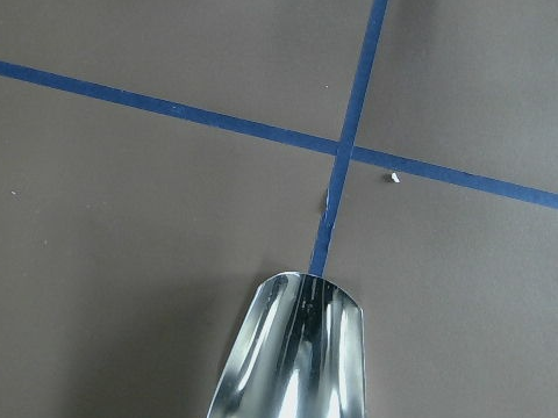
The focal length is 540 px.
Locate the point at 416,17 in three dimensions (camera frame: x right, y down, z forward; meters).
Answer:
(0.098, -0.137, 0.383)

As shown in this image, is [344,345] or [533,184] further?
[533,184]

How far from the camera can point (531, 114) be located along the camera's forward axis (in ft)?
1.257

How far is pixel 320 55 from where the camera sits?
37.8cm

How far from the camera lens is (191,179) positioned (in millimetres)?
371

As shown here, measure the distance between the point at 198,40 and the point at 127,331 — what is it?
20.8 cm

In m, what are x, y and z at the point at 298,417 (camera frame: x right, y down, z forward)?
(0.012, 0.130, 0.340)

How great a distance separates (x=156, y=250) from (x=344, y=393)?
0.155m

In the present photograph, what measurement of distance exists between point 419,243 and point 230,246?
0.427 ft

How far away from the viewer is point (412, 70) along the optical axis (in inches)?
15.00

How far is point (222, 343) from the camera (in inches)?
14.43

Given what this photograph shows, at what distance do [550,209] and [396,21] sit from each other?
0.171 meters

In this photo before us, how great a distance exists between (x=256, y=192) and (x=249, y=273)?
5.6 cm

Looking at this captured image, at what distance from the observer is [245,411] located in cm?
33.7

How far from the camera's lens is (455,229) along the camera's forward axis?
377 mm

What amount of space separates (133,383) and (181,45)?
0.771 feet

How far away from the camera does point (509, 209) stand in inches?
14.94

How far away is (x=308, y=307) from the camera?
0.357 m

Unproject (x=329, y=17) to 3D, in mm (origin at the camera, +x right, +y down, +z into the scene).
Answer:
(36, -136, 380)
